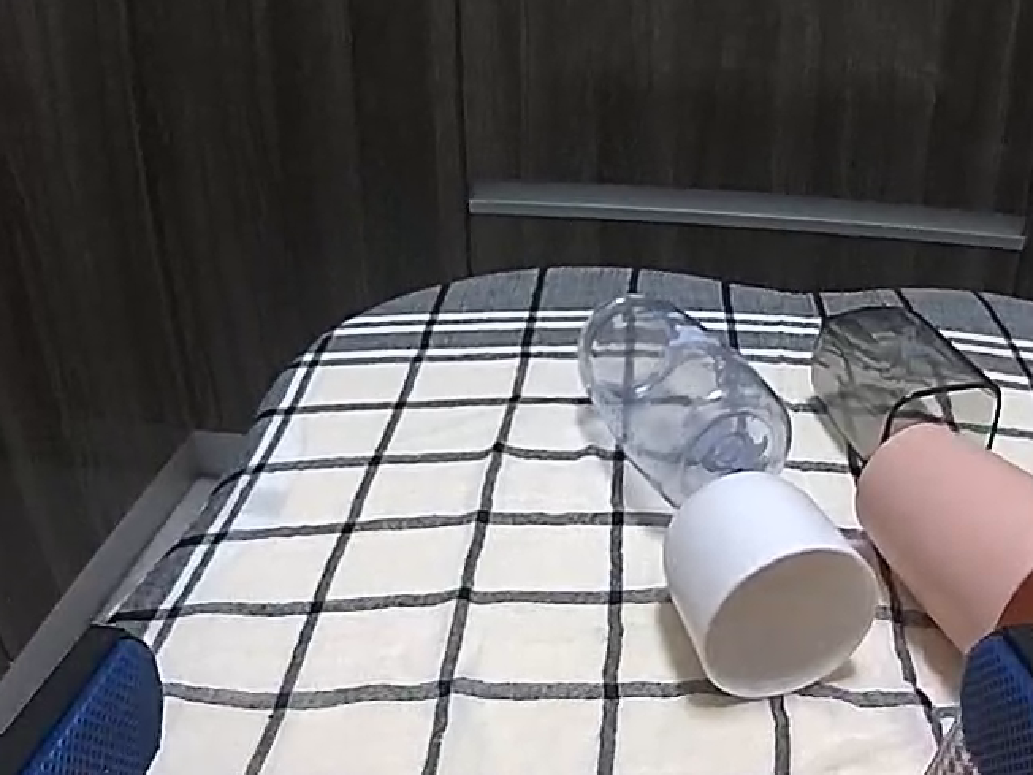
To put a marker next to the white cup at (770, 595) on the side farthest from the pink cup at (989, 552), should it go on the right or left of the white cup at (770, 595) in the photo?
left
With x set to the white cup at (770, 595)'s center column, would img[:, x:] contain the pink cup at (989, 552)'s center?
yes
